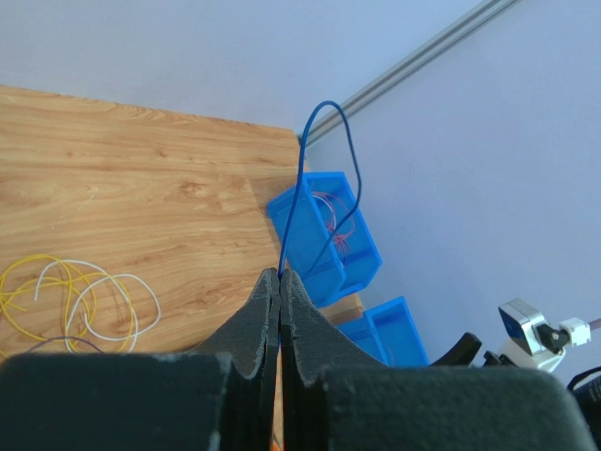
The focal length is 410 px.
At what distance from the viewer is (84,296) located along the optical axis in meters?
0.48

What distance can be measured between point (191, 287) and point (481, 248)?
0.56 meters

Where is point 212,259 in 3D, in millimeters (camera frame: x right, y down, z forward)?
(-143, 56, 654)

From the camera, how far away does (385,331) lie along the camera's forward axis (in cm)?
84.4

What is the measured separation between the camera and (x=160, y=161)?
65.3 centimetres

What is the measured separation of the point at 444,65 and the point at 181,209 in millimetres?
592

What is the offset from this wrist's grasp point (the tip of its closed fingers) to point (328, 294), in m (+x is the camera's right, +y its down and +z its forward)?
(0.057, 0.104, 0.586)

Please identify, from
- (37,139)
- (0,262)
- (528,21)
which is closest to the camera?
(0,262)

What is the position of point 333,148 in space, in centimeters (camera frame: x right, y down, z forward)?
(8.1, -18.7, 100.4)

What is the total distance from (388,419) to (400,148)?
915mm

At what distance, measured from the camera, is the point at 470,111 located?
807 mm

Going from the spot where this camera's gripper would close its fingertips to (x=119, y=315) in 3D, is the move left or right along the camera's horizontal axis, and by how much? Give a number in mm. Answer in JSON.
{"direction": "left", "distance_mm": 225}

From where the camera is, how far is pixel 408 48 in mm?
820

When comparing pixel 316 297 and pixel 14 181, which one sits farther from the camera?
pixel 316 297

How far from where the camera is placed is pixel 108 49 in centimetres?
52.4

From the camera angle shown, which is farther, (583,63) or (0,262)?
(583,63)

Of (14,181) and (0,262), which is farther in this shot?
(14,181)

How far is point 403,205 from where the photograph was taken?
908mm

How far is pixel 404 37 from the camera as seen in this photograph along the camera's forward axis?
77.7cm

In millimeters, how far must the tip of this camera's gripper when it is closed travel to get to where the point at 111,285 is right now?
439

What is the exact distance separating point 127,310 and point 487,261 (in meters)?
0.66

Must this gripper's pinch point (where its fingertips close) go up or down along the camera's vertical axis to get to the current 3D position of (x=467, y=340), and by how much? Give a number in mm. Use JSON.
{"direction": "down", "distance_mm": 101}

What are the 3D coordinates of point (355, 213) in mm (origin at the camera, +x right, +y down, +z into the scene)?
(112, -23, 839)

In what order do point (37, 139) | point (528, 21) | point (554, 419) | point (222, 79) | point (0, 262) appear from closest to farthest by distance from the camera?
point (554, 419)
point (0, 262)
point (37, 139)
point (222, 79)
point (528, 21)

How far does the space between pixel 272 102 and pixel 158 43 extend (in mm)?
308

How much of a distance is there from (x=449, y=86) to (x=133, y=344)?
741 millimetres

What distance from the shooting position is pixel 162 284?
56.9 centimetres
